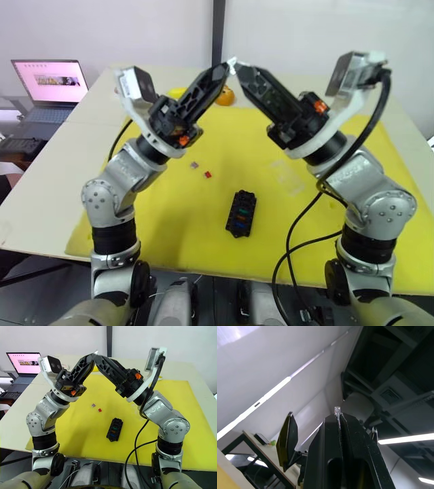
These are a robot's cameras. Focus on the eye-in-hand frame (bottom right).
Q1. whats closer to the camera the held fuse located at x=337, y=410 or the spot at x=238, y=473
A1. Looks like the held fuse located at x=337, y=410.

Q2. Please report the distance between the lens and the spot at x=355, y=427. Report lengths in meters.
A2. Maybe 0.07 m.

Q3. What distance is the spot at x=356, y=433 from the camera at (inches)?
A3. That's 3 in.

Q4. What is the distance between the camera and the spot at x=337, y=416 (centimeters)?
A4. Looks like 9 cm.

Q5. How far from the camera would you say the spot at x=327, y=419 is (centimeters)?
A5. It's about 8 cm away.

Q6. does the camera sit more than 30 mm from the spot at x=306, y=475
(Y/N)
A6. Y

